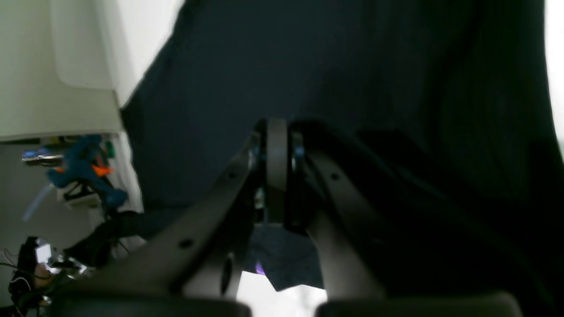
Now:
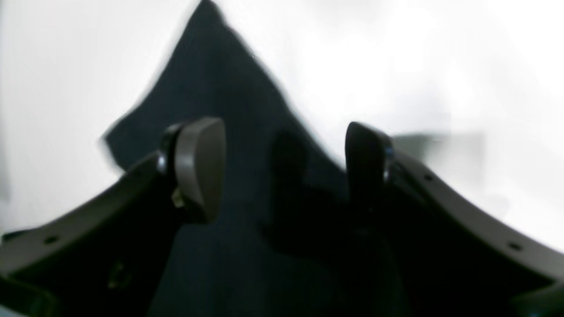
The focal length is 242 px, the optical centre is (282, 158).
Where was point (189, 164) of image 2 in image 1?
moved
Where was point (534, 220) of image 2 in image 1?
out of view
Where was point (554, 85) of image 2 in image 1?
out of view
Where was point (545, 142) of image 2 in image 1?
out of view
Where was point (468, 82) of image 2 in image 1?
out of view
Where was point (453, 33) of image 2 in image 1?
out of view
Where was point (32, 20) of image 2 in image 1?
out of view
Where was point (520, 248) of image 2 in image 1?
on the gripper
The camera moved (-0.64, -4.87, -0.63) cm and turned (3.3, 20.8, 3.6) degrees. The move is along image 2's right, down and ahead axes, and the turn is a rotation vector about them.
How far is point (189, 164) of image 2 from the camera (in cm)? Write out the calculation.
Same point in image 1: it moved, so can't triangulate
Depth by eye ≈ 7.7 cm
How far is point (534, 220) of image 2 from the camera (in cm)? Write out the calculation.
Same point in image 1: out of view, so can't triangulate
Depth by eye ≈ 12.5 cm
